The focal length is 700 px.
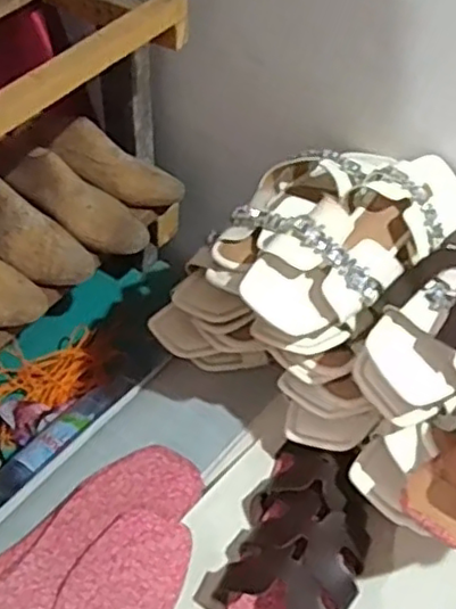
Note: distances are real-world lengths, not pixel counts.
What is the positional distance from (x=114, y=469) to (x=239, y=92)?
46.1 cm

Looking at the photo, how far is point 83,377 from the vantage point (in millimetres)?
903

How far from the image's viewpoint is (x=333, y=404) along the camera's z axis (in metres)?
0.645

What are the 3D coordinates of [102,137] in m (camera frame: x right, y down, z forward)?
(-0.158, -0.211, 0.860)

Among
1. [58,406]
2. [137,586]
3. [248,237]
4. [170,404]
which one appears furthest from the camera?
[58,406]

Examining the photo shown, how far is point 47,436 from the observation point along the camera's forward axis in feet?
2.541

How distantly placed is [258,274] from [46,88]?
0.248 m

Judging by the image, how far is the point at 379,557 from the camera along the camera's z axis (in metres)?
0.641

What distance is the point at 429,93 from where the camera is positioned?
0.691 meters

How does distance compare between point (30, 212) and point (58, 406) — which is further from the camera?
point (58, 406)

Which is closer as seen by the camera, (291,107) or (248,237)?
(248,237)

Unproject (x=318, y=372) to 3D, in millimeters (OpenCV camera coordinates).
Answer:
(79, 60, 638)

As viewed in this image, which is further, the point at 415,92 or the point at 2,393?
the point at 2,393

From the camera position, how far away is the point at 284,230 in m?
0.630

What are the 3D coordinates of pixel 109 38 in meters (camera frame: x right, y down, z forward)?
(-0.113, -0.254, 0.648)

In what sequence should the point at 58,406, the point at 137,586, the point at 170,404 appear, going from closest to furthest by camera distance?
1. the point at 137,586
2. the point at 170,404
3. the point at 58,406

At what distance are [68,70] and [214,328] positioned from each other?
28.5 cm

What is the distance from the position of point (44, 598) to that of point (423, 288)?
40.3cm

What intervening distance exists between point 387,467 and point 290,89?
1.369ft

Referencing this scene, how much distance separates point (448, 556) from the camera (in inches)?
25.56

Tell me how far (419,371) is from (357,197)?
0.186 m

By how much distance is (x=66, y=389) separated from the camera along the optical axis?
895mm

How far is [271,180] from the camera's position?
729mm
